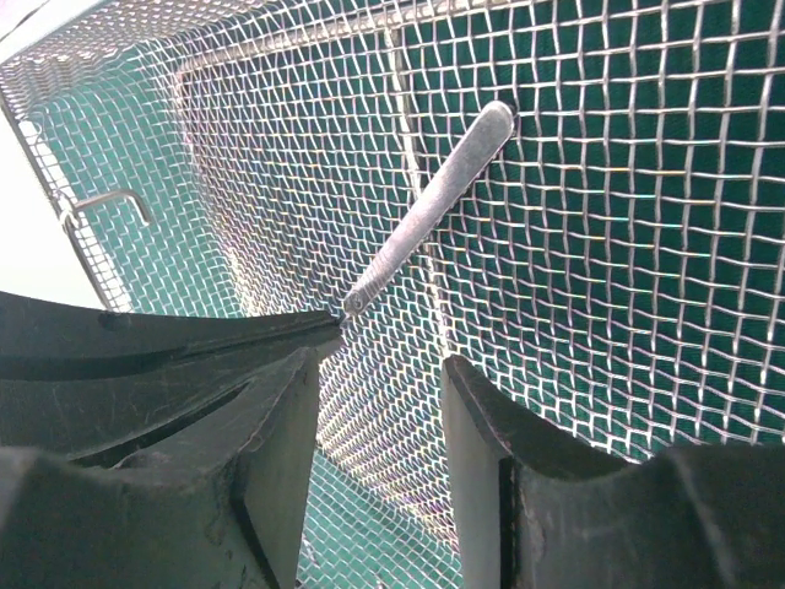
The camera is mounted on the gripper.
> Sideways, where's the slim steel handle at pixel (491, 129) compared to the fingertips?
Roughly 2.6 centimeters right for the slim steel handle at pixel (491, 129).
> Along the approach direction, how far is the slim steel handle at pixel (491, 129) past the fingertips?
The slim steel handle at pixel (491, 129): 2.4 centimeters.
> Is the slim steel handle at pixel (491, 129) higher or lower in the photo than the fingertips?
The slim steel handle at pixel (491, 129) is higher in the photo.
